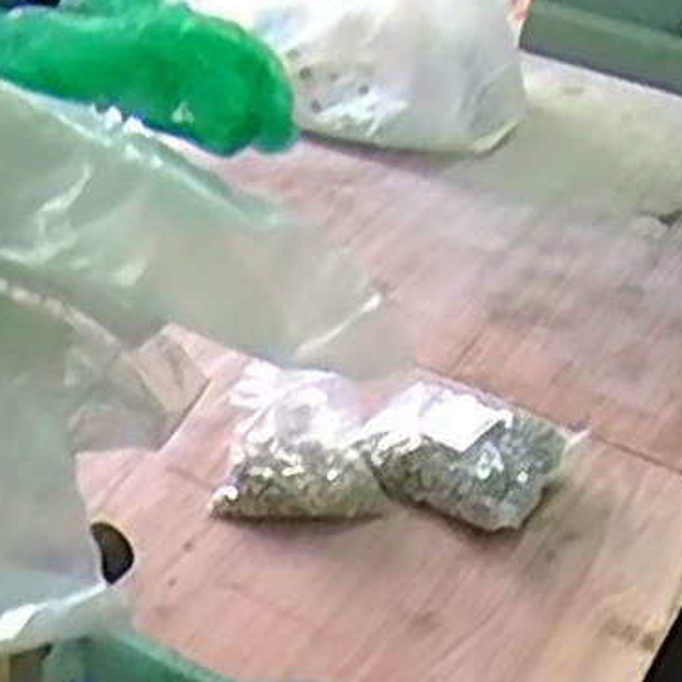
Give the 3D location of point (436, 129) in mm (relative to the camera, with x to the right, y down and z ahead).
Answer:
(68, -152, 993)

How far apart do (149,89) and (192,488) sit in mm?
535

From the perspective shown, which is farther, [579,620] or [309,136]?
[309,136]

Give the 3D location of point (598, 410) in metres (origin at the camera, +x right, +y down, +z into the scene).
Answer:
(0.144, 0.039, 0.777)

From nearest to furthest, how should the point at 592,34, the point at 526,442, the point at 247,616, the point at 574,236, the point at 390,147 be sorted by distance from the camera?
the point at 247,616 < the point at 526,442 < the point at 574,236 < the point at 390,147 < the point at 592,34

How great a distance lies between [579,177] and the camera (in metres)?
0.991

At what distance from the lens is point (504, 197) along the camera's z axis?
38.22 inches

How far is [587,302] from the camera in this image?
86.4 cm

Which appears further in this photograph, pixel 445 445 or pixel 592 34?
pixel 592 34

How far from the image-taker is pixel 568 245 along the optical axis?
0.918m

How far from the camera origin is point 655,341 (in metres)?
0.847

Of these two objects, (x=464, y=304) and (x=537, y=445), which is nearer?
(x=537, y=445)

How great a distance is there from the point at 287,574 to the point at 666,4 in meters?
0.666

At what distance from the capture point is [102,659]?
1.616 feet

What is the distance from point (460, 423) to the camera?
0.688m

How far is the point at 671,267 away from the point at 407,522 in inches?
12.52

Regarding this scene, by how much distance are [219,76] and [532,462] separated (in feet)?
1.763

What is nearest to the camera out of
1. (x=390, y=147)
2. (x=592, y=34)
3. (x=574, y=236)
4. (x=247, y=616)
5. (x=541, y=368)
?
(x=247, y=616)

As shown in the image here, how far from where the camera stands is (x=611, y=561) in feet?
2.232

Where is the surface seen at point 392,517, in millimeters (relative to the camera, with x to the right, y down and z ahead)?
(26, 89, 691)

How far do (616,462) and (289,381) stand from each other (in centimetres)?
19.7

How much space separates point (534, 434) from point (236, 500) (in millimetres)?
154

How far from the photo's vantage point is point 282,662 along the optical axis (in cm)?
60.8
